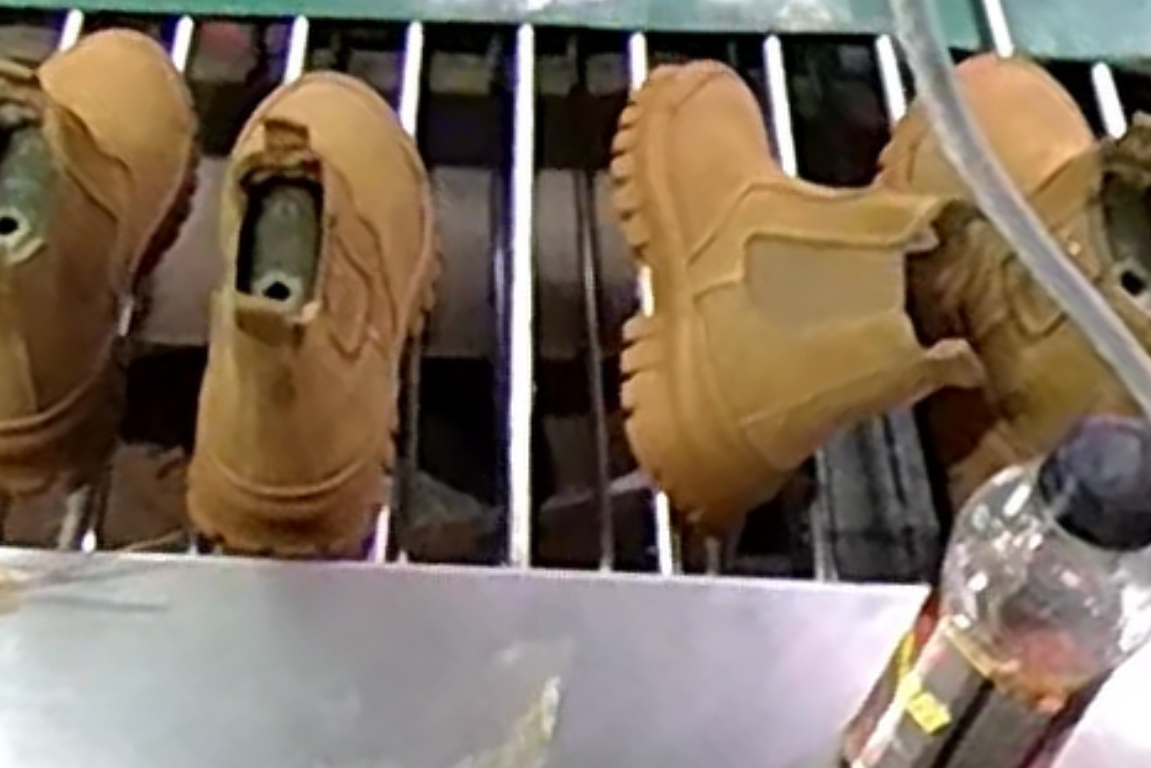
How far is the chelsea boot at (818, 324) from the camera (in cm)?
85.9
